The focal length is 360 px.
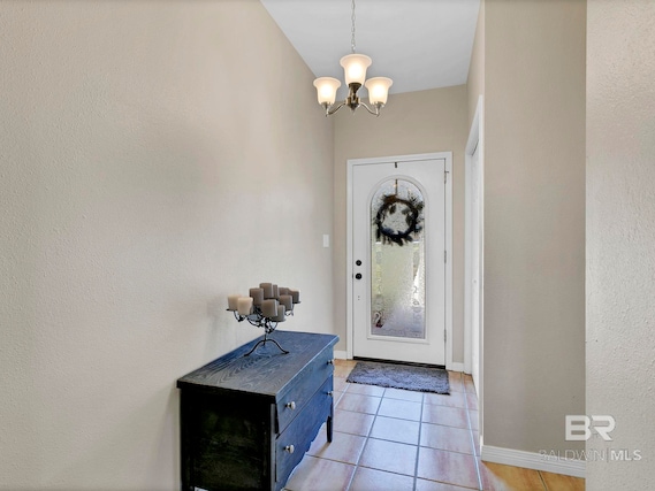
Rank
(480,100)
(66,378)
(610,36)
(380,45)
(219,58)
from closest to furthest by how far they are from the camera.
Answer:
(610,36) → (66,378) → (219,58) → (480,100) → (380,45)

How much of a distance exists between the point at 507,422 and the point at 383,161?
247cm

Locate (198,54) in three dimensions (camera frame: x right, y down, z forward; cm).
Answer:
(-60, -88, 166)

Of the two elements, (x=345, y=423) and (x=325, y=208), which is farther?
(x=325, y=208)

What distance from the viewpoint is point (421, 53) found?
289 cm

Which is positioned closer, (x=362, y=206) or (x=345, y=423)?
(x=345, y=423)

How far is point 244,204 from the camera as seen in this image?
2.07 m

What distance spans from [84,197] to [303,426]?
4.38 feet

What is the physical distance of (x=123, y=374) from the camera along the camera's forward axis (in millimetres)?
1241

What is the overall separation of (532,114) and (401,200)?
1.74m

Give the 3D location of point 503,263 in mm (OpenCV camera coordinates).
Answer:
(954, 100, 2020)

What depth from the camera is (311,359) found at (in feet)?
5.78

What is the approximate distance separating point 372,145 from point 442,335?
6.53 ft

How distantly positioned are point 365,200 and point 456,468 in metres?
2.43

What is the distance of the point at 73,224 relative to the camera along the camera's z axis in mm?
1069

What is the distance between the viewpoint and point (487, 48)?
204 centimetres

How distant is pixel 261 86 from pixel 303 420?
195 centimetres

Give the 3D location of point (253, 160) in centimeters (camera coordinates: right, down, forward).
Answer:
(-45, -52, 218)

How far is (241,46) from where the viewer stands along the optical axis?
6.69 ft

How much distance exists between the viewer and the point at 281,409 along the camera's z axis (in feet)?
4.73

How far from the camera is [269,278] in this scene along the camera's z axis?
93.3 inches

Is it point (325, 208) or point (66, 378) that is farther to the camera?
point (325, 208)

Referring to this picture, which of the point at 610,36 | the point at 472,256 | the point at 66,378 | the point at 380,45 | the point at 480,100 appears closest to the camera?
the point at 610,36
